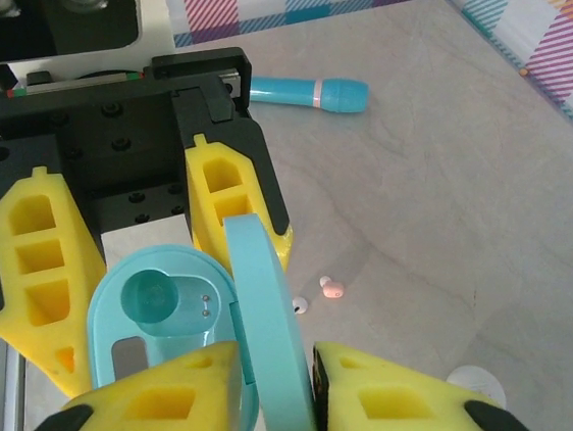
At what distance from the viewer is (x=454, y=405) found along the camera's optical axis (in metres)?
0.06

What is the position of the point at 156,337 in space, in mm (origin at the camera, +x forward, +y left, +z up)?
(99, 33, -30)

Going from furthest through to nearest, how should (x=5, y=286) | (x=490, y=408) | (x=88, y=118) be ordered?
(x=88, y=118) → (x=5, y=286) → (x=490, y=408)

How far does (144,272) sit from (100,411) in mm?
45

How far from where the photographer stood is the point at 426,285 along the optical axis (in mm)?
424

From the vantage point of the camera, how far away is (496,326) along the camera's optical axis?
0.40 m

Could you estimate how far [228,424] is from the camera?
7.5cm

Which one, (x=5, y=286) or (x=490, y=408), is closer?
(x=490, y=408)

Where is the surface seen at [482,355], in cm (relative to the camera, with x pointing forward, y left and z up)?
(38.6, -18.6, -13.3)

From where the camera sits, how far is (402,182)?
0.50 m

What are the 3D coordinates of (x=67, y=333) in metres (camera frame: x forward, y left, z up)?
(0.098, 0.055, -0.029)

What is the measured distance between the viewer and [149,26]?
126 millimetres

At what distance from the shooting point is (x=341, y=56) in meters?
0.63

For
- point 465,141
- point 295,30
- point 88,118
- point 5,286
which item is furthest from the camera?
point 295,30

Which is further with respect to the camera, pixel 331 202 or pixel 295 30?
pixel 295 30

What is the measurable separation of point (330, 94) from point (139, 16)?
1.487 ft

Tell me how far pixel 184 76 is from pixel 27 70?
49 mm

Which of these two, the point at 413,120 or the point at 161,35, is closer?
the point at 161,35

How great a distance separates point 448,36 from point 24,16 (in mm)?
704

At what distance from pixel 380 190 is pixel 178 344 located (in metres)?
0.42

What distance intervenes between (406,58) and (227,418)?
649 millimetres

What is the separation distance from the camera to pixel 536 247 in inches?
17.69

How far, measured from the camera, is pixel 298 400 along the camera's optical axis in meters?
0.07
